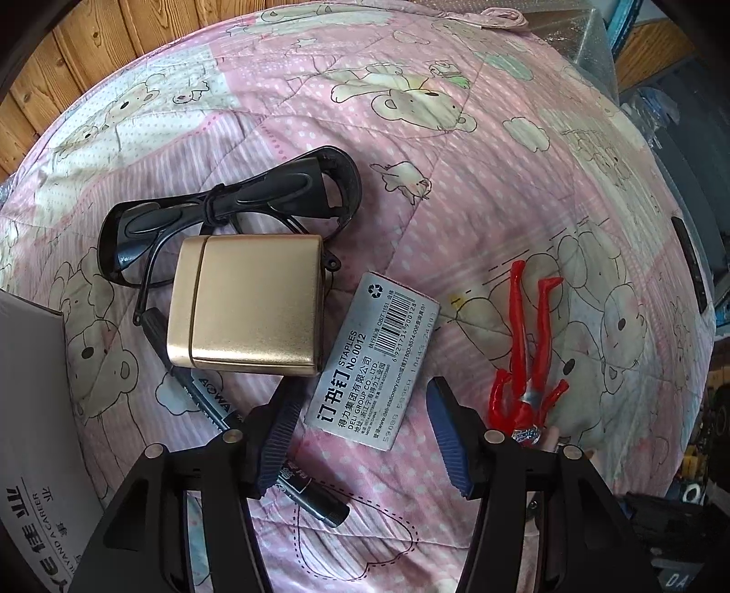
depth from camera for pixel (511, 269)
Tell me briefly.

Around 14.5 cm.

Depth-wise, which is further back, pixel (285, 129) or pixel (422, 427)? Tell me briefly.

That's pixel (285, 129).

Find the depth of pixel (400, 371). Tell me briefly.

11.8 cm, roughly.

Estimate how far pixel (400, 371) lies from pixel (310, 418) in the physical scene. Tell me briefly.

About 4.3 cm, straight-line.

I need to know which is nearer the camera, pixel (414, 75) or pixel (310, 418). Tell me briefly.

I'd say pixel (310, 418).

